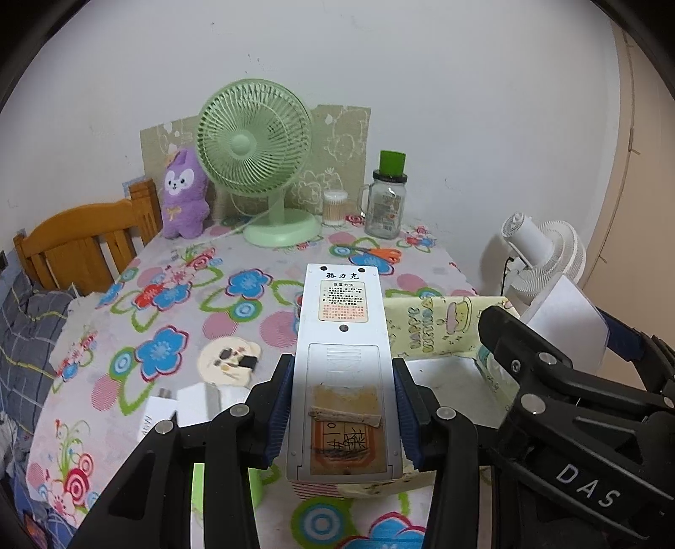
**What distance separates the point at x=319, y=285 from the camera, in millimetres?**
About 143 millimetres.

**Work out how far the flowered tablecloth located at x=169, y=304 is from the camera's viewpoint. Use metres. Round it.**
About 0.35 metres from the camera.

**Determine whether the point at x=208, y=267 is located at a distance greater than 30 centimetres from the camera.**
Yes

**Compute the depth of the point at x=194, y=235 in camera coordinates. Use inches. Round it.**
21 inches or so.

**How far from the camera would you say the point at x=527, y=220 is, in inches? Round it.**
The camera is 21 inches from the point at x=527, y=220.

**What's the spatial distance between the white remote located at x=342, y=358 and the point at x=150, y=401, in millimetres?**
Roughly 234 millimetres in a straight line.

